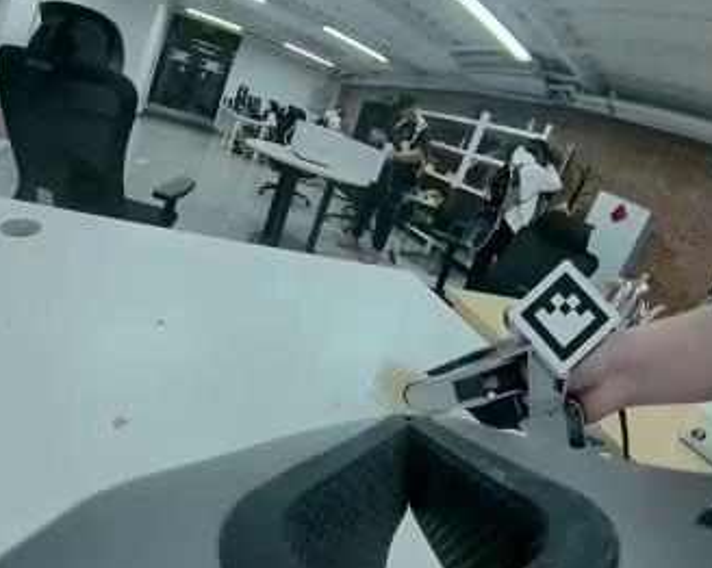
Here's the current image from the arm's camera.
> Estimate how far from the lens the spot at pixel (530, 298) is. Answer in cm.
23.2 centimetres.
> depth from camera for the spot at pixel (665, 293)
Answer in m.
2.365 metres.
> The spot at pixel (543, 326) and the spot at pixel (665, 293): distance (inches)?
139.7 inches.
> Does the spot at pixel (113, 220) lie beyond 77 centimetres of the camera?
No.
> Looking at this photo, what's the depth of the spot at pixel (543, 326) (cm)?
22.4 centimetres.
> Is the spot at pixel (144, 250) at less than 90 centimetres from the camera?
Yes.
